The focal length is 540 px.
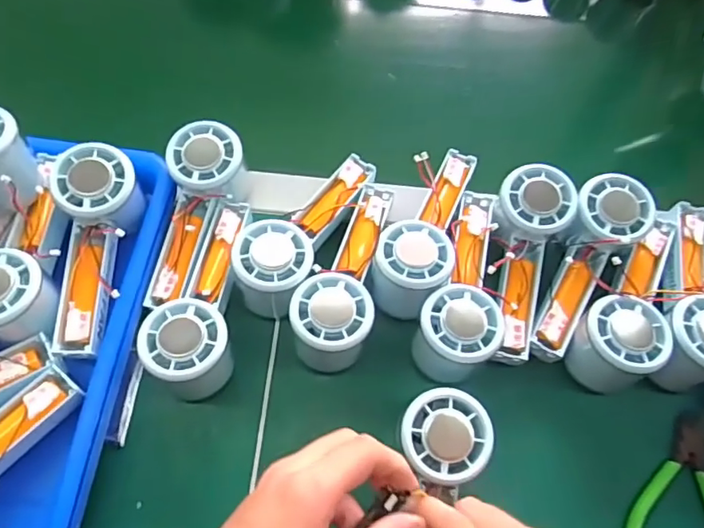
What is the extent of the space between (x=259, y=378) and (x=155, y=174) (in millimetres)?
184

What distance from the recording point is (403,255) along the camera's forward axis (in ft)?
1.297

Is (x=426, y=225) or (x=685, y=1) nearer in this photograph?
(x=426, y=225)

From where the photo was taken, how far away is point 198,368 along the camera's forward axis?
1.180ft

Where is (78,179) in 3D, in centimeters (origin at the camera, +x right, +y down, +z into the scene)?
(-19.6, -6.1, 39.1)

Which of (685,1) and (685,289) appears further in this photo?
(685,1)

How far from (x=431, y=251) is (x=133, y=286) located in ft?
0.724

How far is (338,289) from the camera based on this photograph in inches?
15.15

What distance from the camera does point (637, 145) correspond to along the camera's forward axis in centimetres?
61.5

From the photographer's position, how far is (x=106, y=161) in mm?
399

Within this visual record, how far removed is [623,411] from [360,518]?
0.226 m

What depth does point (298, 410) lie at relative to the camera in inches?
15.98

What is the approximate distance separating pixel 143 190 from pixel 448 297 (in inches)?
10.10

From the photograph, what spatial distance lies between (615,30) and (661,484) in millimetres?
567

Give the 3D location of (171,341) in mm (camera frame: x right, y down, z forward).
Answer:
(-120, 52, 362)

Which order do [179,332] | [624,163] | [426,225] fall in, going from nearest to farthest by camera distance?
[179,332], [426,225], [624,163]

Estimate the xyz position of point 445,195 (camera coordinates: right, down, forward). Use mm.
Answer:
(77, -57, 450)

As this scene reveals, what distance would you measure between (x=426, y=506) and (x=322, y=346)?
0.389ft

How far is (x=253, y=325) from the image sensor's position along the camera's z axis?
1.412 feet

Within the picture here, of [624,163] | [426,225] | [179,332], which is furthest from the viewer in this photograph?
[624,163]

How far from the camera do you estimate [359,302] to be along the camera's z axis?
0.381 m

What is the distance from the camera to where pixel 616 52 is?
0.751m
